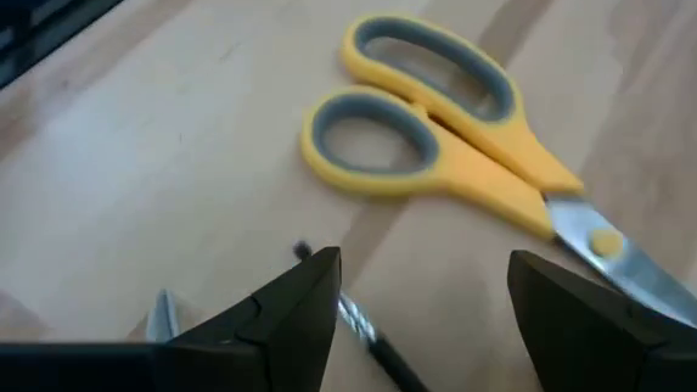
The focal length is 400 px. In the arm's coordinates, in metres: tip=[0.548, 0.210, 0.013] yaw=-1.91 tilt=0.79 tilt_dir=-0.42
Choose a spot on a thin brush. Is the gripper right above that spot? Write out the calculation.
Thin brush: at (388, 357)
Where the gripper would land: (418, 279)
Error right in the picture ≈ -0.010 m
Error up in the picture ≈ -0.024 m
Picture right, in the arm's axes = (cos(yaw), sin(yaw)) = (cos(-1.91), sin(-1.91)) = (-0.333, -0.943)
Picture up, in the arm's axes = (-sin(yaw), cos(yaw)) = (0.943, -0.333)
Move = error right × picture right + error up × picture up = -0.010 × (-0.333, -0.943) + (-0.024) × (0.943, -0.333) = (-0.019, 0.017) m
New position = tip + move = (0.548, 0.210) + (-0.019, 0.017) = (0.529, 0.227) m
Length of the move = √((-0.019)² + 0.017²) = 0.025 m
Lined up (within 0.02 m)? 0.025 ≥ 0.02, so no
